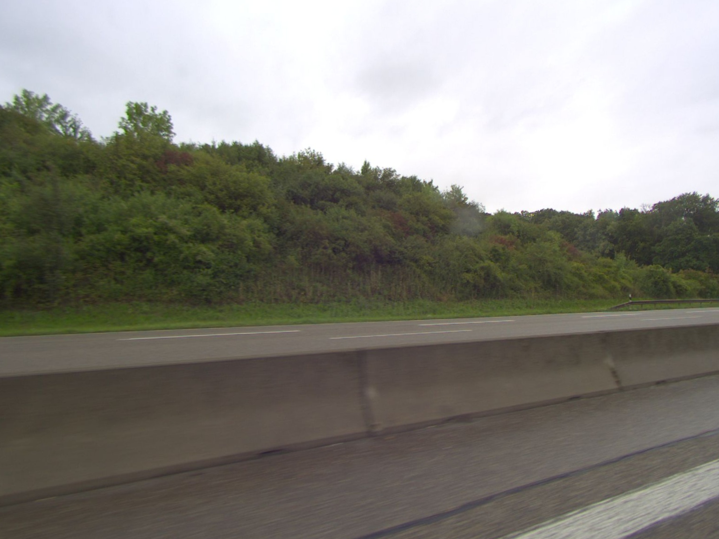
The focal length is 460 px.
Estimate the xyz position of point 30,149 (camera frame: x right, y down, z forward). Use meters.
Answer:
(-21.77, -7.66, 31.12)

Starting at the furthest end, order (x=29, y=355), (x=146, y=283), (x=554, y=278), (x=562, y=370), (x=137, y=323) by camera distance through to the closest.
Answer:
1. (x=554, y=278)
2. (x=146, y=283)
3. (x=137, y=323)
4. (x=29, y=355)
5. (x=562, y=370)

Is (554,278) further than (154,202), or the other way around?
(554,278)

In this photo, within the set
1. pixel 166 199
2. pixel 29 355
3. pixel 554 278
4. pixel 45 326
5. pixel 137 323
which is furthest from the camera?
pixel 554 278

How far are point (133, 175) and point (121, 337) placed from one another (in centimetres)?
1816

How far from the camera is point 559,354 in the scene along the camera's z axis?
5991 millimetres

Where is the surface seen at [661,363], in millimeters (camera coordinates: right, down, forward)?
(4651, 1388, 6933)

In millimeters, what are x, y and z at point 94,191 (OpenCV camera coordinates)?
(-14571, -4157, 25794)

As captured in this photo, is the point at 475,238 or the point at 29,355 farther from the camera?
the point at 475,238

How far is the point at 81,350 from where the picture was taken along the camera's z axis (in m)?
11.2

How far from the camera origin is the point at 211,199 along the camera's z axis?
101 ft

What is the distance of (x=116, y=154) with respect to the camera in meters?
30.2

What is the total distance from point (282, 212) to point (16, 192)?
1560cm

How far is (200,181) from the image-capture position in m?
32.1

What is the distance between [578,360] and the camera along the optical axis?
6132 mm

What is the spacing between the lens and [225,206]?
103 feet

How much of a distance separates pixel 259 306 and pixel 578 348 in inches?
827

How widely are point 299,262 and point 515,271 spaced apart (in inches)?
749

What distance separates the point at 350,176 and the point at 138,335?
104 ft

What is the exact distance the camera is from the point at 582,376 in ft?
19.9

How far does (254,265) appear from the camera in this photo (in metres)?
27.5

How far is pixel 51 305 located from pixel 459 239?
27.7 metres

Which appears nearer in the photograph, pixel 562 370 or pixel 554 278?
pixel 562 370
